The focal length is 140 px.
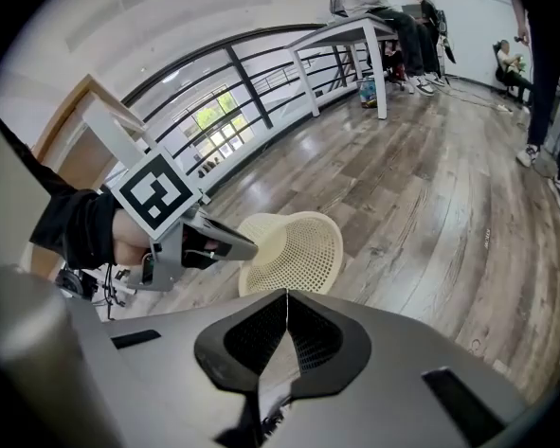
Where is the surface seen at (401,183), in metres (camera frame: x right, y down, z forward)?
(0.503, -0.168, 0.465)

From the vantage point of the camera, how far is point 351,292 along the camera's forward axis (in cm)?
36.7

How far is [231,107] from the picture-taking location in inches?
37.41

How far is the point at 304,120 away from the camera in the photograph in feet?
4.050

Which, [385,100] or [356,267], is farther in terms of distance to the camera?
[385,100]

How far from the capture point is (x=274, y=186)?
0.813 meters

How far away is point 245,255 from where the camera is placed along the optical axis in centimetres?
20.1

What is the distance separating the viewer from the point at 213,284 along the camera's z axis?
23.49 inches

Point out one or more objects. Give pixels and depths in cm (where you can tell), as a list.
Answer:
- wastebasket (299, 249)
- railing (257, 107): 104.3 cm

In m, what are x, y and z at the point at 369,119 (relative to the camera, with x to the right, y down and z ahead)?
(0.681, -0.809, 0.831)

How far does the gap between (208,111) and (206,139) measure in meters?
0.228

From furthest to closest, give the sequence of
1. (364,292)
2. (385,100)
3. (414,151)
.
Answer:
(385,100), (414,151), (364,292)

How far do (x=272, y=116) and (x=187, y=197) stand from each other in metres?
1.471

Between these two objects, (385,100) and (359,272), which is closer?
(359,272)

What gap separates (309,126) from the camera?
3.735 ft

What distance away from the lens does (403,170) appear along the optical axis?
487mm

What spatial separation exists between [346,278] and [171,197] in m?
0.454

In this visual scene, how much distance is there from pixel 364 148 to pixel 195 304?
1.197 meters
